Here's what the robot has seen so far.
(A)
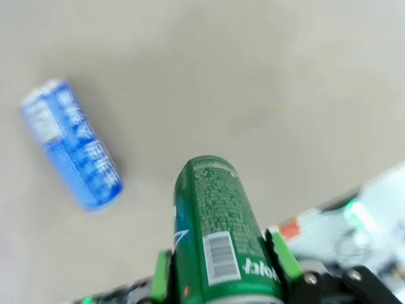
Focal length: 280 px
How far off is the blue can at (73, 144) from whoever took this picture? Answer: 241 mm
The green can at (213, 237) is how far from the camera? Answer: 125 mm
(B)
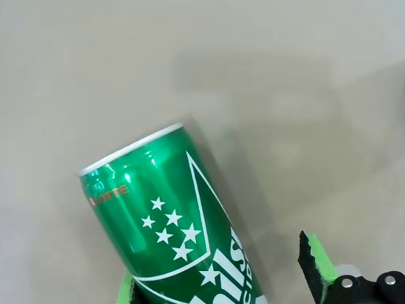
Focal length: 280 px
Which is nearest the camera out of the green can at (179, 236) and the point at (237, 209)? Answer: the green can at (179, 236)
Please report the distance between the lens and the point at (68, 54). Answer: 138 mm
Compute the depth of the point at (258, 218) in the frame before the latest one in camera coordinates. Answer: 377 mm
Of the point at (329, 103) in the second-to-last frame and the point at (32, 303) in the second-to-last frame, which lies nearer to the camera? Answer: the point at (329, 103) in the second-to-last frame
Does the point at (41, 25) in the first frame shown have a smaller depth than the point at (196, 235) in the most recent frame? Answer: no
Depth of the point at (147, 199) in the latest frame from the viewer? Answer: 98 mm
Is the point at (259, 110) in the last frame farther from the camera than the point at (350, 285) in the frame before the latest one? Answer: yes
